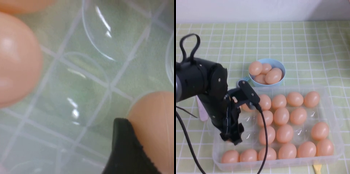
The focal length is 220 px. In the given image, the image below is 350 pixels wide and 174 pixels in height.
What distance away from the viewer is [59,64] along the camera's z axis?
0.470 feet

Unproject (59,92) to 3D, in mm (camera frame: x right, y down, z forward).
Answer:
(-19, 4, 149)

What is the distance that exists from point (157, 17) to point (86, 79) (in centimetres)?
5.9

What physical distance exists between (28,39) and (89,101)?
67 mm

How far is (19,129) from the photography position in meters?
0.15

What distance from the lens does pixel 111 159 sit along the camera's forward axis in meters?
0.07

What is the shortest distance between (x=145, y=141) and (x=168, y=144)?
0.01 m

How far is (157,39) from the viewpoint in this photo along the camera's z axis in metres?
0.14

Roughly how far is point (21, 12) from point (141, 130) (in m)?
0.09

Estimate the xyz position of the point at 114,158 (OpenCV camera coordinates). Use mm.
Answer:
(9, 24, 74)

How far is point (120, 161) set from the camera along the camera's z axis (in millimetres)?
72

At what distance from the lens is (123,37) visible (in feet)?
0.46

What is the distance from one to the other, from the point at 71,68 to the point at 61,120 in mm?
38

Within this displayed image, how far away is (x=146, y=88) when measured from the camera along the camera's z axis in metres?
0.15

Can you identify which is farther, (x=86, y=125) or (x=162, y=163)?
(x=86, y=125)

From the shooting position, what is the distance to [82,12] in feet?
0.44

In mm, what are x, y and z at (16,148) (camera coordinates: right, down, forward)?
(-51, 45, 160)

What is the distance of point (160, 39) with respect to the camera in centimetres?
14.2

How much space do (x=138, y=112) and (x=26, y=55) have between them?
69mm

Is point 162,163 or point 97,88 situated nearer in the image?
point 162,163

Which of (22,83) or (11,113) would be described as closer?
(22,83)
